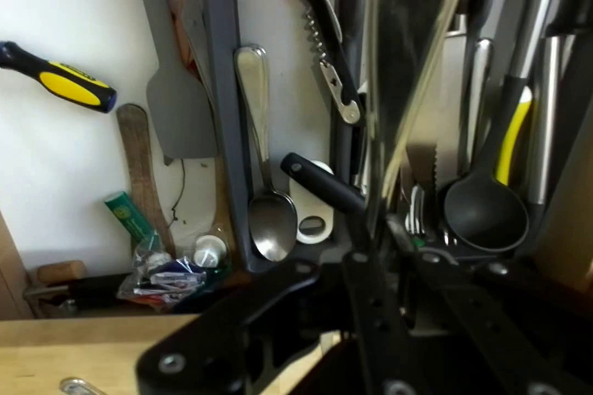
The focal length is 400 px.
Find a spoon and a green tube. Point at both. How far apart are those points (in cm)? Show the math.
Spoon: pixel (485, 214), depth: about 41.6 cm
Green tube: pixel (119, 203), depth: about 41.6 cm
Difference in the image plane: about 37.7 cm
Depth difference = 41.6 - 41.6 = 0.0 cm
Total distance = sqrt(difference in the image plane^2 + depth difference^2) = sqrt(37.7^2 + 0.0^2) = 37.7 cm
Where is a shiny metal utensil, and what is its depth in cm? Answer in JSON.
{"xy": [270, 207], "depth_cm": 42.5}
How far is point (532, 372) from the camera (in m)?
0.073
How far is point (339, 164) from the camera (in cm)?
41.4
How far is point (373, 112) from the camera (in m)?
0.138
